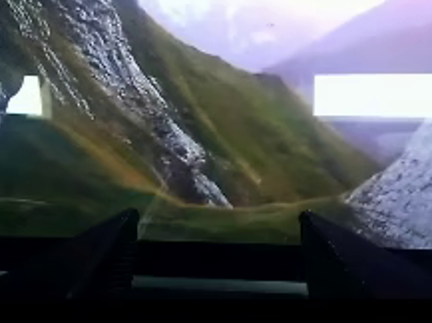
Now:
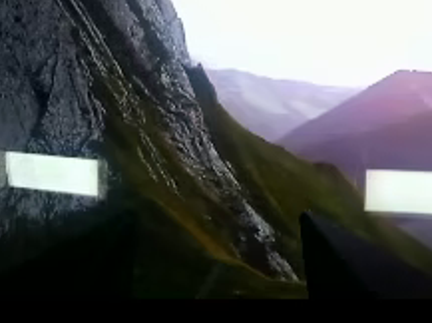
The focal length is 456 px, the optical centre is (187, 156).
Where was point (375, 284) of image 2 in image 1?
on the gripper
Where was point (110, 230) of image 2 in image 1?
on the gripper
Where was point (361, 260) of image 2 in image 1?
on the gripper
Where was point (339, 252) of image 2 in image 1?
on the gripper
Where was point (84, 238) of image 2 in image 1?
on the gripper
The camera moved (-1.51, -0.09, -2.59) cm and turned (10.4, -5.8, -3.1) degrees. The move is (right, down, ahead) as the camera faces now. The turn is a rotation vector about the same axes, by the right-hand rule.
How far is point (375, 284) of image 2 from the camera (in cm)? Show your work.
Same point in image 1: it moves with the camera, so can't triangulate
Depth by eye ~ 10.7 cm
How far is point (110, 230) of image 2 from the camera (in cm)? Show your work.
Same point in image 1: it moves with the camera, so can't triangulate
Depth by eye ~ 14.1 cm
